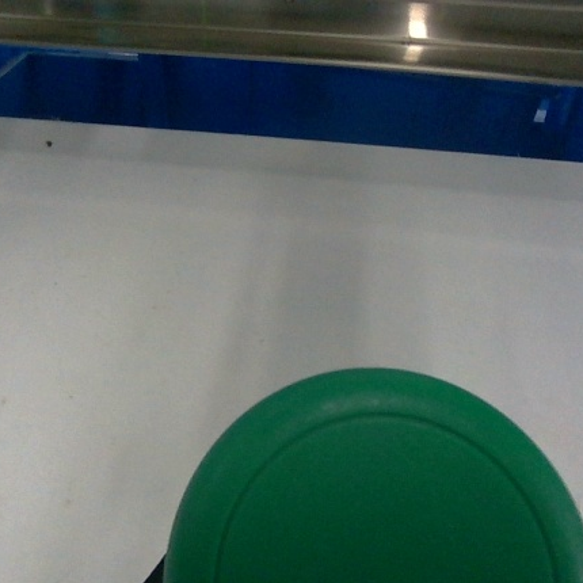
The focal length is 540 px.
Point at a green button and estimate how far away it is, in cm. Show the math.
Position in the image: (384, 530)
Edges: (178, 509), (576, 509)
Size in the image = 576 - 178 = 398 px
True size ~ 5.1 cm
Distance from the camera = focal length * true size / size in the image = 540 * 5.1 / 398 = 6.9 cm
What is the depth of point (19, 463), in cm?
25.2
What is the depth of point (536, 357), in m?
0.28
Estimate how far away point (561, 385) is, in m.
0.27
